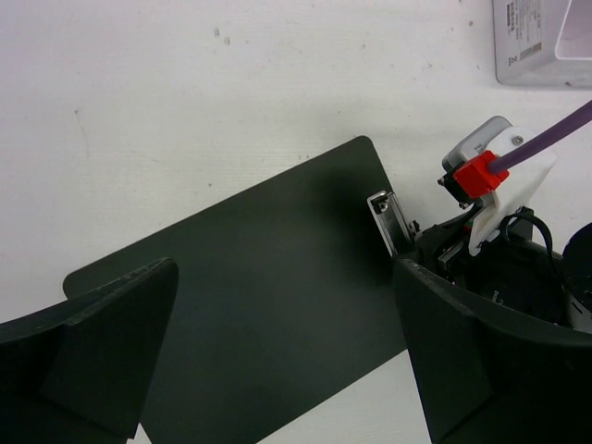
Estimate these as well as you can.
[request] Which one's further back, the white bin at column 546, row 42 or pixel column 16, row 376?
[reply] Of the white bin at column 546, row 42 and pixel column 16, row 376, the more remote from the camera is the white bin at column 546, row 42.
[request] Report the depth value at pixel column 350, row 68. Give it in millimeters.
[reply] In this image, the depth of pixel column 350, row 68 is roughly 354 mm.
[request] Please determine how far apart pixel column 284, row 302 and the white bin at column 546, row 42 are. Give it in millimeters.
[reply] The Euclidean distance from pixel column 284, row 302 to the white bin at column 546, row 42 measures 343 mm.
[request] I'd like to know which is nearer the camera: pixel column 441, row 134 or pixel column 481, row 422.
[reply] Of pixel column 441, row 134 and pixel column 481, row 422, the lower depth value goes to pixel column 481, row 422.
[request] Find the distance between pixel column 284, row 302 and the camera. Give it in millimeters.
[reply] Pixel column 284, row 302 sits 344 mm from the camera.
